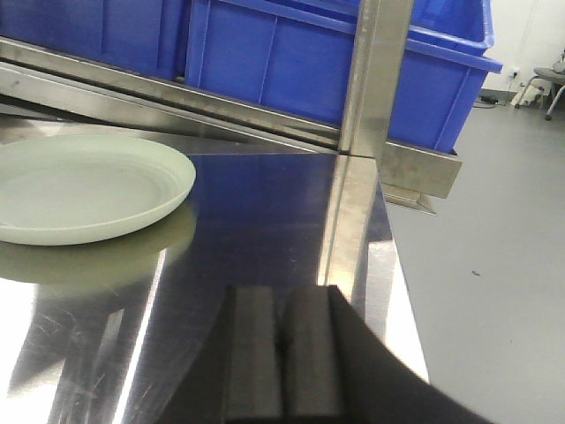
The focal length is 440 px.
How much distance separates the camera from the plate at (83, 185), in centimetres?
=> 45.6
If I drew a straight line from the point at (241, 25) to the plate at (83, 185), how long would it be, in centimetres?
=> 34.1
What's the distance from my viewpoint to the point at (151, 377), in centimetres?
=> 26.1
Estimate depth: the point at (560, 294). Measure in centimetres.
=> 168.7
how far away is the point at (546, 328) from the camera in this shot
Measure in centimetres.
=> 149.6
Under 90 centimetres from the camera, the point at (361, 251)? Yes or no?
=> Yes
